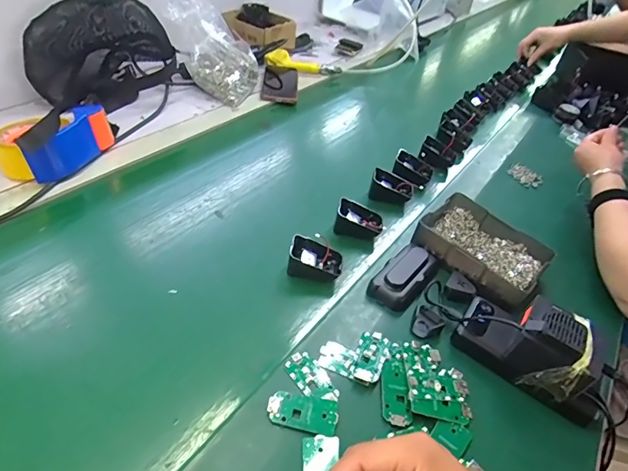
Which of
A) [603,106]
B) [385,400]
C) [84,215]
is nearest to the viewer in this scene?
[385,400]

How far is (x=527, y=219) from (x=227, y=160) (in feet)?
1.890

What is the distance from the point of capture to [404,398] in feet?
1.379

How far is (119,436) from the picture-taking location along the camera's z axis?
0.630 m

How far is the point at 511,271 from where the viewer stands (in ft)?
1.799

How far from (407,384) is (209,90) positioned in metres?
0.680

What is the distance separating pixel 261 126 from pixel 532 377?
614 millimetres

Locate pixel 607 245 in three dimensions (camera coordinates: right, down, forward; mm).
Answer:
(396, 13, 574)

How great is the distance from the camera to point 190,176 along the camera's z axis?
2.245 ft

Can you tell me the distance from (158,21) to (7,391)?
0.650 metres

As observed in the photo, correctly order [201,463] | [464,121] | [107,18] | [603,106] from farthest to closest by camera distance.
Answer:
[603,106], [464,121], [107,18], [201,463]

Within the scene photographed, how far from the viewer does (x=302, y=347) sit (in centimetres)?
44.7

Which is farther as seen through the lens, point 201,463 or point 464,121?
point 464,121

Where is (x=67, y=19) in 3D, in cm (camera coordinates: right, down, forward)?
(-42.0, -36.9, 72.9)

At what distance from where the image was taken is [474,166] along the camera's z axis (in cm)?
79.2

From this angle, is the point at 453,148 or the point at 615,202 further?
the point at 453,148

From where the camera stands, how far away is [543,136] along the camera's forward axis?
953 millimetres

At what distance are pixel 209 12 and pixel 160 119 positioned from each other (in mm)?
296

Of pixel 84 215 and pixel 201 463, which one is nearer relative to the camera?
pixel 201 463

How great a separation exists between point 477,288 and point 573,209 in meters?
0.312

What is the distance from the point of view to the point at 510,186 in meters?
0.812

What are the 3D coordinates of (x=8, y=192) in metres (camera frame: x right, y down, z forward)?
(-0.417, -0.059, 0.581)

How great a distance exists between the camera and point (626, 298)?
0.561 m
